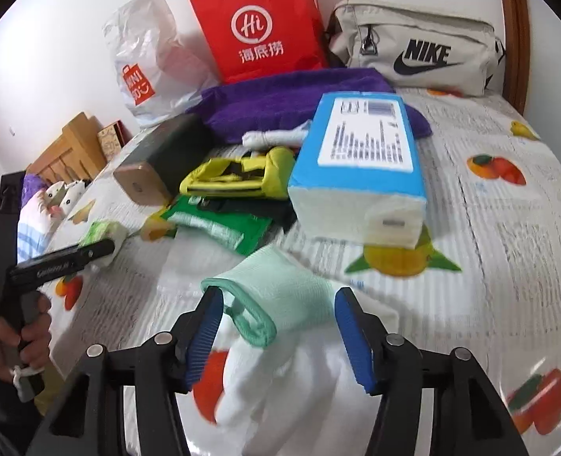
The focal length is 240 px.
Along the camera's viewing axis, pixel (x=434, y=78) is 31.4 cm out.
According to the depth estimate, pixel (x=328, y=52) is 40.3 cm from the camera.
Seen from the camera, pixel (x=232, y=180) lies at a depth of 20.6 cm.
